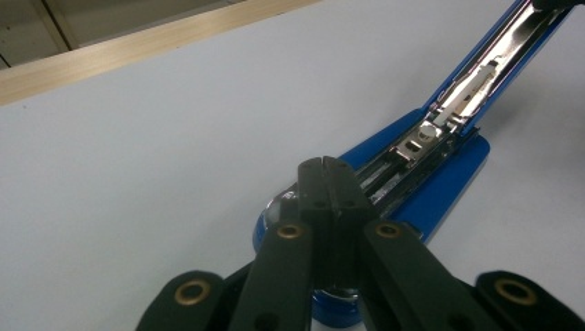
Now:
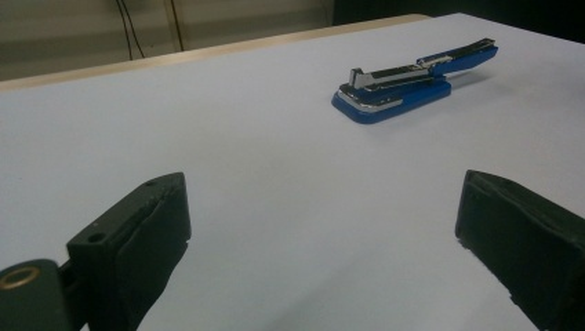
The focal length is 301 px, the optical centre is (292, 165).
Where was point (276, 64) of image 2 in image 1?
[132, 117]
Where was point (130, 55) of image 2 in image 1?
out of view
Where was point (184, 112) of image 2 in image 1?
out of view
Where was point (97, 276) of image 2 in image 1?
on the gripper
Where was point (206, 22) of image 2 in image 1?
out of view
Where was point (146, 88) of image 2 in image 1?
out of view
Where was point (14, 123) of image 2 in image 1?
out of view
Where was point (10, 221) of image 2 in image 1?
out of view
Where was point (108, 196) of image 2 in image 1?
out of view
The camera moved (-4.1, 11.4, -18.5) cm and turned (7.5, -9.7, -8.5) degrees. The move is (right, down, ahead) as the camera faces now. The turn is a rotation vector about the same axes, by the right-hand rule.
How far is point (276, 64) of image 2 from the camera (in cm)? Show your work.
Match in image 1: (132, 117)
Lens distortion: small
Corrected for the turn = (132, 117) rotated by (-7.5, 9.7, 8.5) degrees = (199, 141)
Parallax in x = 199 - 276 = -77 px
Pixels from centre = 199 - 292 = -93 px
Depth = (focal length * move right - pixels from centre * move ahead) / parallax = (301 * (-4.1) - (-93) * (-18.5)) / (-77) = (-1234.1 - 1720.5) / (-77) = -2954.6 / (-77) = 38.4 cm
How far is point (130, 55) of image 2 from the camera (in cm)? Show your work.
Match in image 1: out of view, so can't triangulate
Estimated depth ≈ 128.5 cm
